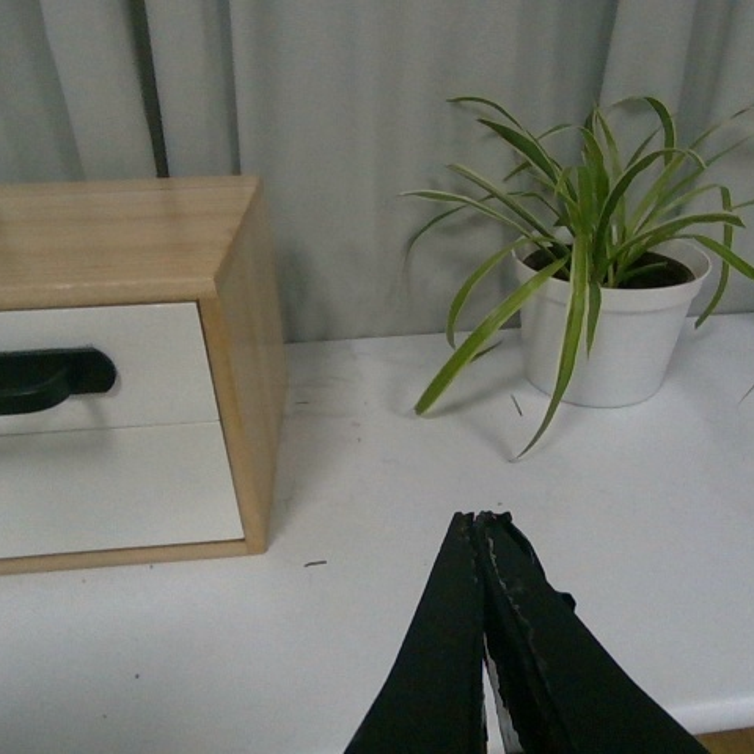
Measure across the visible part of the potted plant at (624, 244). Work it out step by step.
Real size ≈ 28.0 cm
Edges: (624, 100), (626, 403)
Size in the image = √((626 - 624)² + (403 - 100)²) = 303 px
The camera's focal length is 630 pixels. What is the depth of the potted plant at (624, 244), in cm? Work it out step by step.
Depth = focal length · real size / size in the image = 630 · 28.0 / 303 = 58.2 cm
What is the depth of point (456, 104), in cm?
57.4
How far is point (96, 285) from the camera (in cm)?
32.6
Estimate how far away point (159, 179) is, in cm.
52.4
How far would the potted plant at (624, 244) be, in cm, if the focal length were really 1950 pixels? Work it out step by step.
Depth = focal length · real size / size in the image = 1950 · 28.0 / 303 = 180.2 cm
